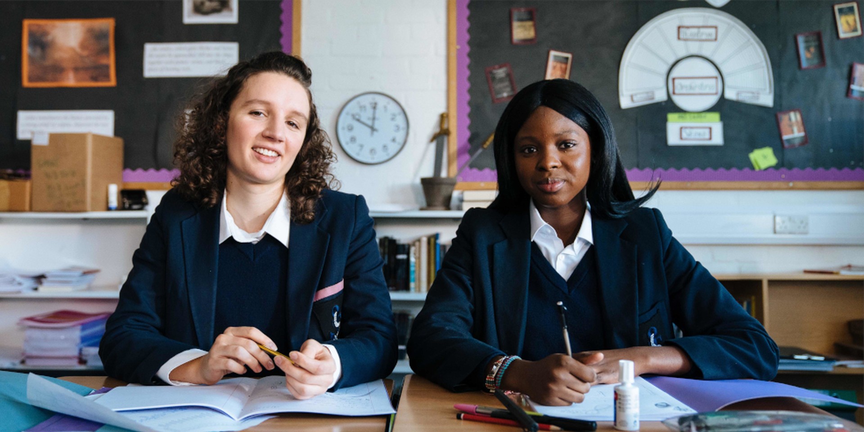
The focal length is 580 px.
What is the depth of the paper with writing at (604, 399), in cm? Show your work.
Edge pixels: (531, 406), (691, 407)
Real span ≈ 23.5 cm
Span in the image = √((691 - 531)² + (407 - 406)²) = 160 px
Distance = focal length × real span / span in the image = 580 × 23.5 / 160 = 85.2 cm
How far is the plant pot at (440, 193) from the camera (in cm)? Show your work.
Edge pixels: (420, 182), (456, 182)
Real span ≈ 18.7 cm
Span in the image = 456 - 420 = 36 px
Distance = focal length × real span / span in the image = 580 × 18.7 / 36 = 301.3 cm
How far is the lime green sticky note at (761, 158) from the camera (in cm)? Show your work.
Edge pixels: (750, 162), (774, 154)
Real span ≈ 13.5 cm
Span in the image = √((774 - 750)² + (162 - 154)²) = 25 px
Distance = focal length × real span / span in the image = 580 × 13.5 / 25 = 313.2 cm
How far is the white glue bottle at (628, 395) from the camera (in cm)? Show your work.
Edge pixels: (626, 359), (626, 431)
Real span ≈ 9.5 cm
Span in the image = 431 - 359 = 72 px
Distance = focal length × real span / span in the image = 580 × 9.5 / 72 = 76.5 cm
